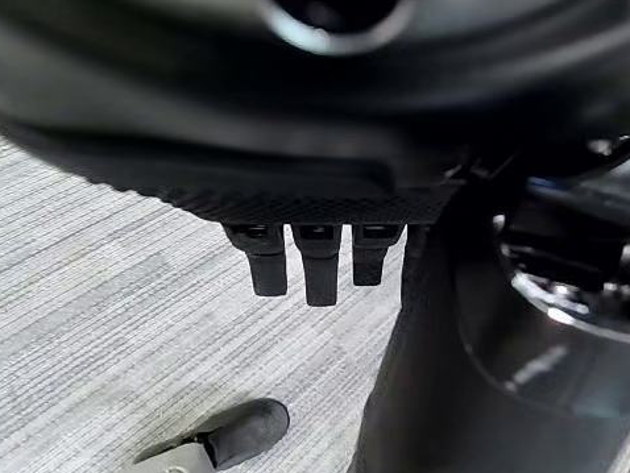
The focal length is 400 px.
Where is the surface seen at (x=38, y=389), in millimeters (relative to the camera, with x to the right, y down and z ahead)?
(-343, 193, 535)

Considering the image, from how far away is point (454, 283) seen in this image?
2.51 inches

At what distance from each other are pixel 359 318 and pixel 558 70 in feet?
2.105

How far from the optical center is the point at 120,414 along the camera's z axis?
54.1 centimetres

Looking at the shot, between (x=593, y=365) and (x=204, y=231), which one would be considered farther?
(x=204, y=231)

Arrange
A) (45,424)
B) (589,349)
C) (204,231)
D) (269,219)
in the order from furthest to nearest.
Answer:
(204,231), (45,424), (269,219), (589,349)

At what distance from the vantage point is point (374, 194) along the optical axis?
67 mm

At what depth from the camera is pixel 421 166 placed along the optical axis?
2.42 inches

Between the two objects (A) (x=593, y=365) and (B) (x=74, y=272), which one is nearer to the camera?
(A) (x=593, y=365)

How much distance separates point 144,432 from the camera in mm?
539

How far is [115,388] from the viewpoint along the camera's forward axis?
550 millimetres

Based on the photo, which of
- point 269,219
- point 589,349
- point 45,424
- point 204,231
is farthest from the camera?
point 204,231

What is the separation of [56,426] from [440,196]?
0.619 meters

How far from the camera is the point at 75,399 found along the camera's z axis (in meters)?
0.538

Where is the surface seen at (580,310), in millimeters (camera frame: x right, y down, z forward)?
(39, 11, 54)

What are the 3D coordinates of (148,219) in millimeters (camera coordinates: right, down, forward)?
(-247, -24, 641)

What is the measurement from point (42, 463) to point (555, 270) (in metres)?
0.641

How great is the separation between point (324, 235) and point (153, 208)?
57.0cm

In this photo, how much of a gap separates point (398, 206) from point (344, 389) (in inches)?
23.25

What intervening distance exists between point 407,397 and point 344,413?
0.585m

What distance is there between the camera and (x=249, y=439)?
523 millimetres

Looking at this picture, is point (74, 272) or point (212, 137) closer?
point (212, 137)

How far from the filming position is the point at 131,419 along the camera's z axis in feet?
1.775
